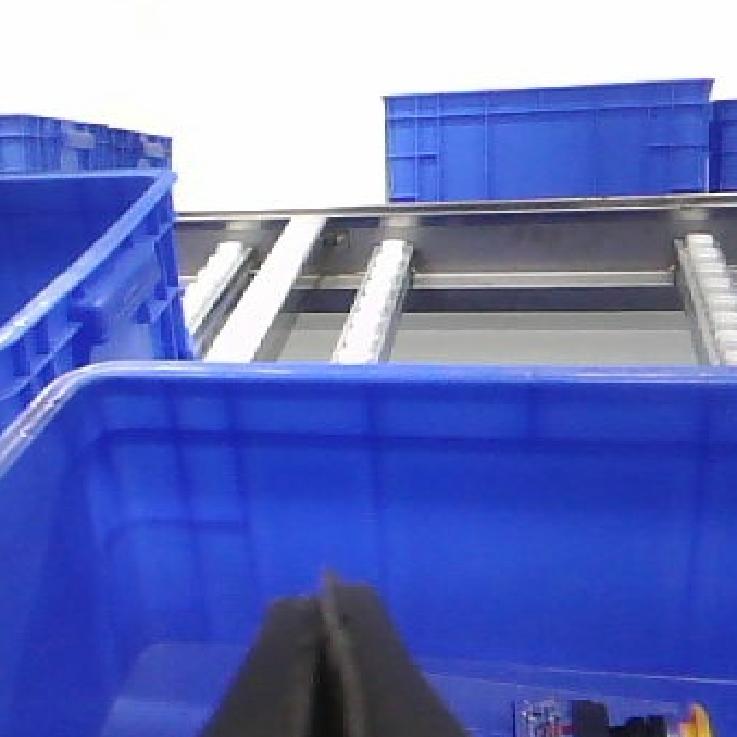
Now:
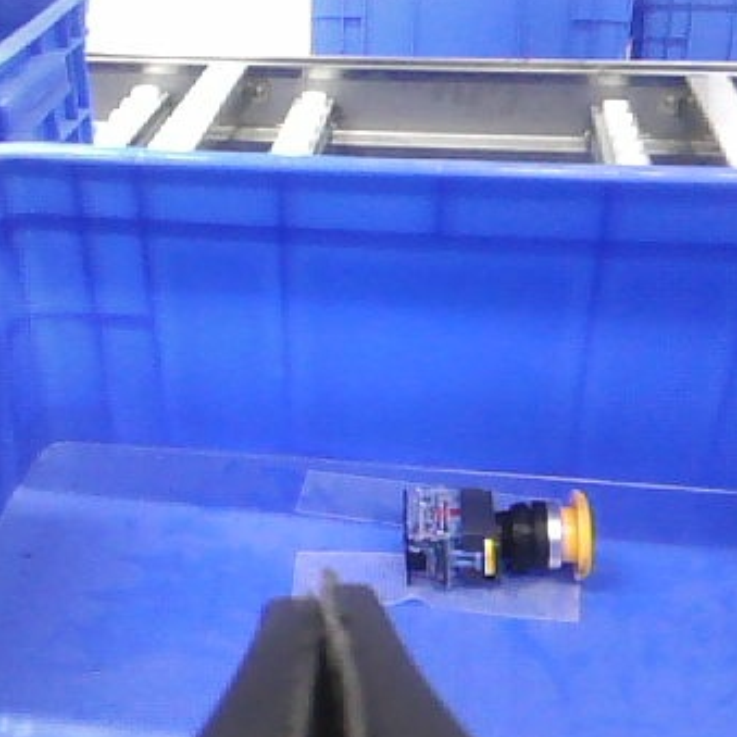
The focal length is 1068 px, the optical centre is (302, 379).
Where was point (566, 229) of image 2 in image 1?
[665, 432]
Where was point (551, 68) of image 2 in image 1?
[630, 205]
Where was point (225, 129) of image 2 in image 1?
[308, 278]
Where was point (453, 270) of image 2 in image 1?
[549, 473]
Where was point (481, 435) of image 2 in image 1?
[588, 634]
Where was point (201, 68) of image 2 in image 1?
[282, 222]
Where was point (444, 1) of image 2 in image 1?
[518, 135]
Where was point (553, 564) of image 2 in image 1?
out of view
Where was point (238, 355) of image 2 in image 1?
[333, 557]
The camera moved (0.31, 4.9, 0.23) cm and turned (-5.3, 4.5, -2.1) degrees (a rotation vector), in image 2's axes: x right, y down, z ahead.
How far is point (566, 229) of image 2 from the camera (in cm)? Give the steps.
In image 1: (665, 432)
Lens distortion: small
With the camera's turn undone = (665, 432) rotated by (5.3, -4.5, 2.1) degrees = (573, 344)
Shift in y = 344 - 229 = 115 px
Pixels from centre = 344 - 379 = -35 px
Depth = (focal length × move down - pixels from centre × move ahead) / shift = (1068 × 4.9 - (-35) × 0.23) / 115 = (5233.2 - (-8.05)) / 115 = 5241.25 / 115 = 45.6 cm
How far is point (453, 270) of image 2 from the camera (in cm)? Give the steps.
In image 1: (549, 473)
Lens distortion: small
With the camera's turn undone = (549, 473) rotated by (5.3, -4.5, 2.1) degrees = (459, 381)
Shift in y = 381 - 270 = 111 px
Pixels from centre = 381 - 379 = 2 px
Depth = (focal length × move down - pixels from centre × move ahead) / shift = (1068 × 4.9 - 2 × 0.23) / 111 = (5233.2 - 0.46) / 111 = 5232.74 / 111 = 47.1 cm
